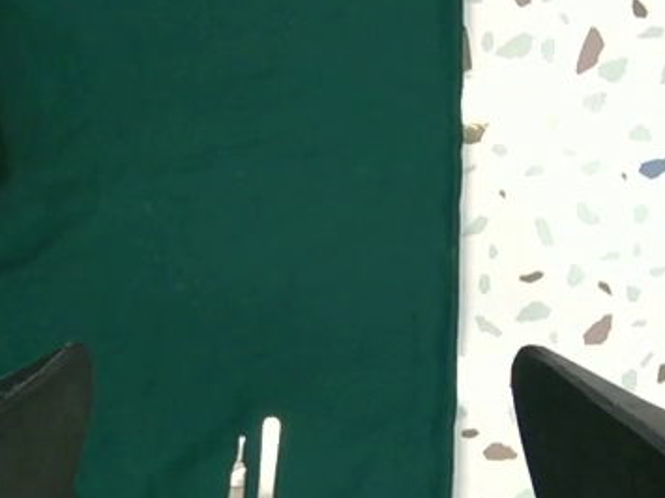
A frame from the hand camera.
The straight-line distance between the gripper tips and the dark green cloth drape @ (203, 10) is 33.6cm.
